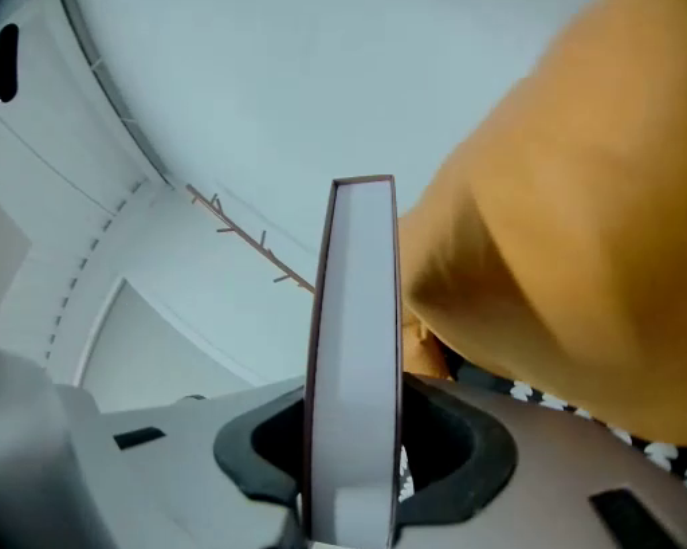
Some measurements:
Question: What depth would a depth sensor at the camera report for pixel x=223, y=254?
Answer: 1.70m

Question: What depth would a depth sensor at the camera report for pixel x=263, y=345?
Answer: 1.61m

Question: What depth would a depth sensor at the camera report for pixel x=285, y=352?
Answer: 1.62m

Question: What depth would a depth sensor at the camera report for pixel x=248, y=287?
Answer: 1.68m

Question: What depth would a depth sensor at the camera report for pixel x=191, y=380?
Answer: 1.49m

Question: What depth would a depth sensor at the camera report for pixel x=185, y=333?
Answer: 1.55m

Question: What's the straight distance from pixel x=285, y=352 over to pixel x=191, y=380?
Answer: 0.94m

